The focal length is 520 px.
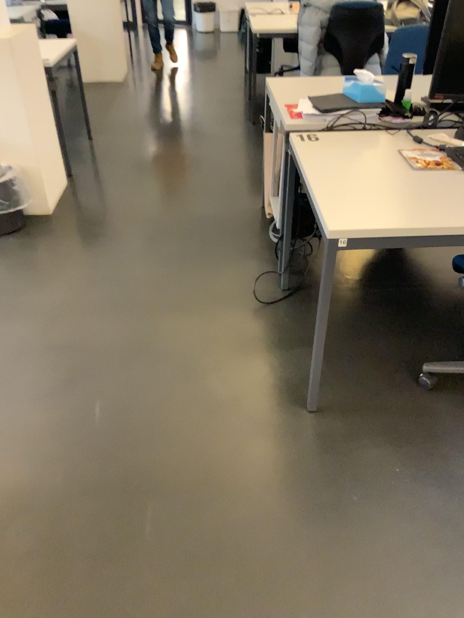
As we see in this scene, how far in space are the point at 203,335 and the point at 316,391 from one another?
0.57m

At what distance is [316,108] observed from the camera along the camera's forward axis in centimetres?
226

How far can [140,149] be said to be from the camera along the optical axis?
400cm

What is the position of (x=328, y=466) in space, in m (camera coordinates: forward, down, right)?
(1.65, 0.52, 0.31)

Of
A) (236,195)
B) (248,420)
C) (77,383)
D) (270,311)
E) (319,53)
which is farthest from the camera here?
(319,53)

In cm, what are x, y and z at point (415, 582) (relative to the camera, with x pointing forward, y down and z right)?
(136, 73, 48)

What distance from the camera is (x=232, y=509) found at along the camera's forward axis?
1526 millimetres

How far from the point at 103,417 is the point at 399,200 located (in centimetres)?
122

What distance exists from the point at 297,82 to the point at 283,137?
0.43m

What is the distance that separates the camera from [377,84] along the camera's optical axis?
2.28 meters

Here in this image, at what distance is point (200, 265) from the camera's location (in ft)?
8.66

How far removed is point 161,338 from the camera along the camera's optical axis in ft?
7.15

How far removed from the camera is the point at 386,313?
2283 millimetres

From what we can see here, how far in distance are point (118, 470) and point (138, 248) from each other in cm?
142

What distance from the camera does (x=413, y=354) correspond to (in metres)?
2.06

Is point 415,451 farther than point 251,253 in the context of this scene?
No

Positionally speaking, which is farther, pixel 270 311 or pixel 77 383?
pixel 270 311

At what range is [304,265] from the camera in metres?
2.55

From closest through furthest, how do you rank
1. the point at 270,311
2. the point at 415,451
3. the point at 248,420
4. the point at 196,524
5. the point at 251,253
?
1. the point at 196,524
2. the point at 415,451
3. the point at 248,420
4. the point at 270,311
5. the point at 251,253

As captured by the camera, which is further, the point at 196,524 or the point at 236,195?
the point at 236,195

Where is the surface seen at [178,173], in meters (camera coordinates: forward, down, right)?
(3.61, -0.90, -0.36)

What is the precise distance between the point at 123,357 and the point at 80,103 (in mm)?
2768

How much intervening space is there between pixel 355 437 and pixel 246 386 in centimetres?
43
